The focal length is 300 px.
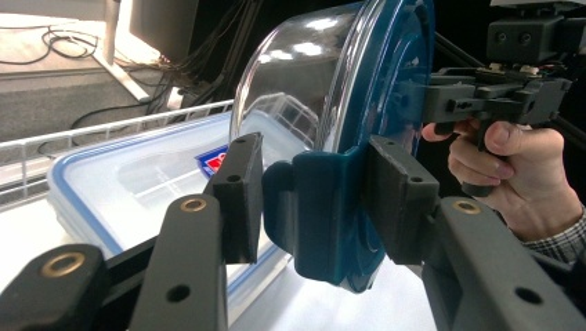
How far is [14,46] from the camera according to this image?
1536mm

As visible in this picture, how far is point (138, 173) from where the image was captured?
185 millimetres

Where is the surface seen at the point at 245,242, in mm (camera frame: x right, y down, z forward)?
(-14, 22, 86)

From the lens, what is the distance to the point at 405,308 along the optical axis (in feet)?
1.87

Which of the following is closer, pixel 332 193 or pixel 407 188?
pixel 407 188

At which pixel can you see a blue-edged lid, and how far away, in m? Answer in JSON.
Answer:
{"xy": [138, 186], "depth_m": 0.178}

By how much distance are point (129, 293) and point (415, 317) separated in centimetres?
62.2

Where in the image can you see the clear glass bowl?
(304,83)

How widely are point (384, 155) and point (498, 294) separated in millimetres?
53

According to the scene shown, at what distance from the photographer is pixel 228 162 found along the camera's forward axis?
95 millimetres

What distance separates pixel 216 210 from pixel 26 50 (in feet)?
6.93

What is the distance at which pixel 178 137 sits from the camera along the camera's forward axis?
224mm

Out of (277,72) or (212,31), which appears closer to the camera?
(277,72)

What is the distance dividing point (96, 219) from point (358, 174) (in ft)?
0.44

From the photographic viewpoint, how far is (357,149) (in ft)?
0.35

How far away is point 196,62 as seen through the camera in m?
1.75

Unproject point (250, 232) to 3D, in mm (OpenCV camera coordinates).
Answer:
(-12, 19, 86)

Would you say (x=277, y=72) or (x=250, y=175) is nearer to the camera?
(x=250, y=175)

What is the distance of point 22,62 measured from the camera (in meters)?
1.48
